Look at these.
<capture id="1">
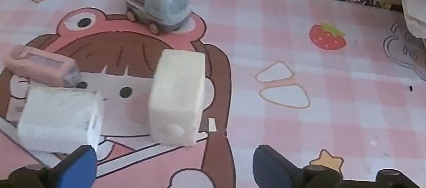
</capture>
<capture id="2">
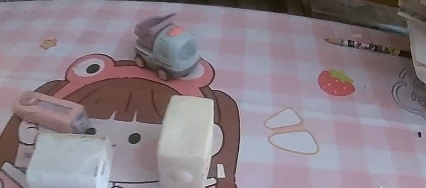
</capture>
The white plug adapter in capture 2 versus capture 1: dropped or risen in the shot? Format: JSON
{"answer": "dropped"}

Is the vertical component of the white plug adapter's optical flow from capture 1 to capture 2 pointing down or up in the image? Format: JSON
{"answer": "down"}

